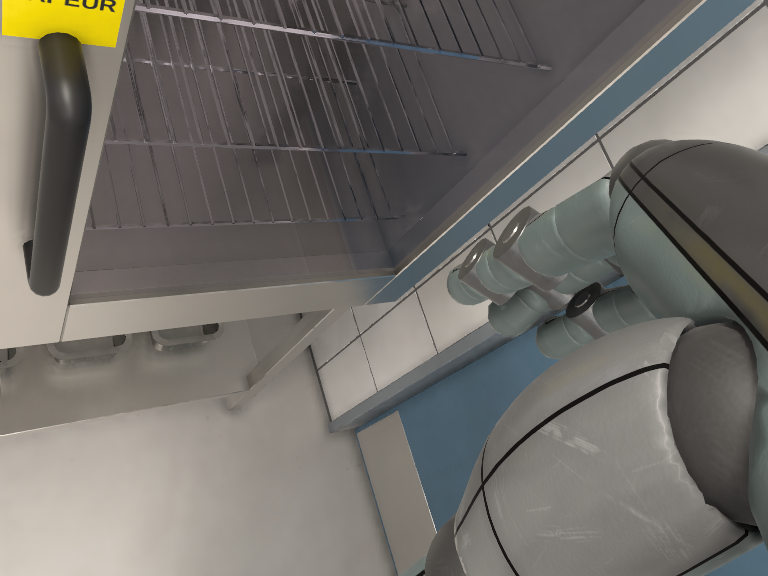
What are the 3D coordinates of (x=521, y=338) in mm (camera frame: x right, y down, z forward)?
(289, 106, 1352)

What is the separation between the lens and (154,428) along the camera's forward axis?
1.711 metres

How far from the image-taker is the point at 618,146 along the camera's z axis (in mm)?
1040

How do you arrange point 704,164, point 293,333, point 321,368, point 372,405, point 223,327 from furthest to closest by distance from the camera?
point 321,368
point 372,405
point 223,327
point 293,333
point 704,164

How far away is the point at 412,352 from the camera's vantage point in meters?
1.567

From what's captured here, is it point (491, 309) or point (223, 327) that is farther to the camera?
point (223, 327)

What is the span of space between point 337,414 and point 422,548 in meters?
0.446

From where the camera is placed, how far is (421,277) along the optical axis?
42.48 inches

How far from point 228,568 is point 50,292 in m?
1.281

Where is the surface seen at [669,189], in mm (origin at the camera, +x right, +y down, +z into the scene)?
(49, -17, 111)

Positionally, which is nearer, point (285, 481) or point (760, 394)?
point (760, 394)

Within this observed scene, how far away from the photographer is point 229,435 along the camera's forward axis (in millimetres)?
1799

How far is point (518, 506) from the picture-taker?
95mm

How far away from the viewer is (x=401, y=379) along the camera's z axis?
1.600 metres

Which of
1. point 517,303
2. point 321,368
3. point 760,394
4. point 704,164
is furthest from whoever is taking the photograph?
point 321,368

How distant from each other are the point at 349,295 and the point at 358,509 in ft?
3.455

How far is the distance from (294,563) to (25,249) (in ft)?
4.509

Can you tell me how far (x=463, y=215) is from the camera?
2.910 feet

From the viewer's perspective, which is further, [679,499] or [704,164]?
[704,164]

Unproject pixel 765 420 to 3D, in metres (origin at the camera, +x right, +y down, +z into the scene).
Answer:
(0.043, 0.015, 0.072)

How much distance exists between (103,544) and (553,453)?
5.633ft

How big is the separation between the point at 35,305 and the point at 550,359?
3.043 ft

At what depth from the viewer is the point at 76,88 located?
392mm
